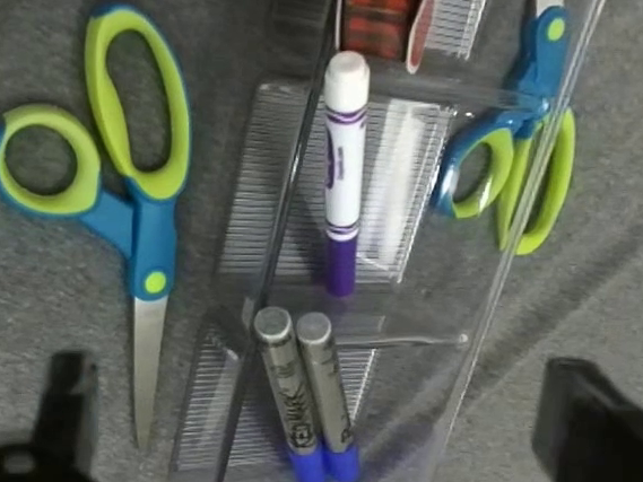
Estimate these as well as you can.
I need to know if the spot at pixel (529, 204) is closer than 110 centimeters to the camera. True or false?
True.
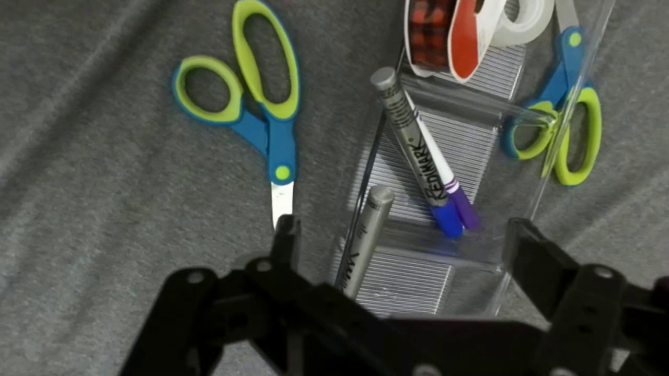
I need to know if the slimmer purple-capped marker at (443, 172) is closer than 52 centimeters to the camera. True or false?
True.
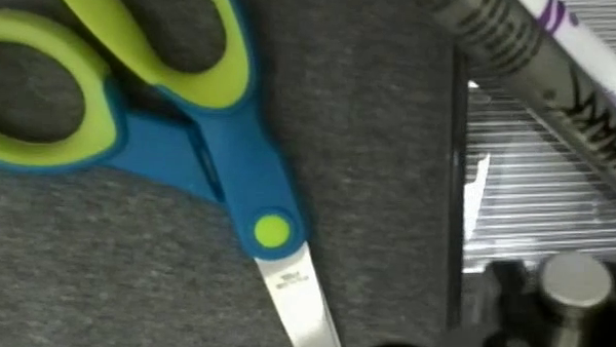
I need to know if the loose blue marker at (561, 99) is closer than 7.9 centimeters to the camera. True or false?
False.
